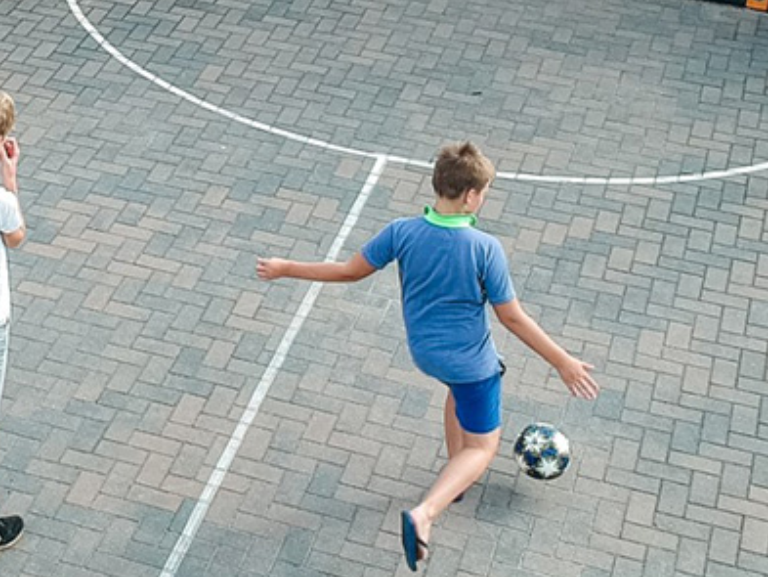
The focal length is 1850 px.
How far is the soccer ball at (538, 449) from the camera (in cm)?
809.4
